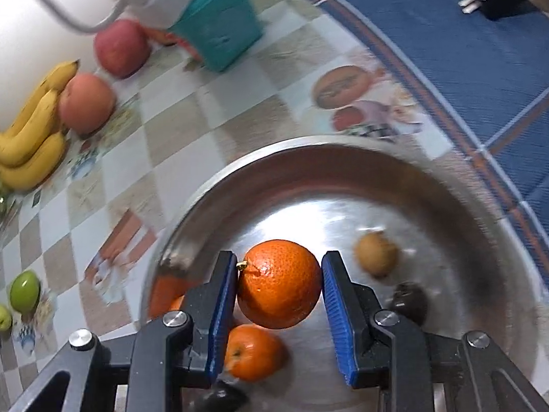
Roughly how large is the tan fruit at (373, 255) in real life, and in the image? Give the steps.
Real size ≈ 2.3 cm
Opposite edges: (361, 268), (390, 240)
Size in pixels = √((390 - 361)² + (268 - 240)²) = 40 px
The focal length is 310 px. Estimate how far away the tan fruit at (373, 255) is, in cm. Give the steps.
Distance from the camera = focal length · real size / size in pixels = 310 · 2.3 / 40 = 17.8 cm
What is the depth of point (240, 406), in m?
0.166
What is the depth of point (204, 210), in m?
0.210
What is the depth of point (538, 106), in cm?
17.6
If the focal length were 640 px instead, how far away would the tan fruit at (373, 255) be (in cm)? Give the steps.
Distance from the camera = focal length · real size / size in pixels = 640 · 2.3 / 40 = 36.8 cm
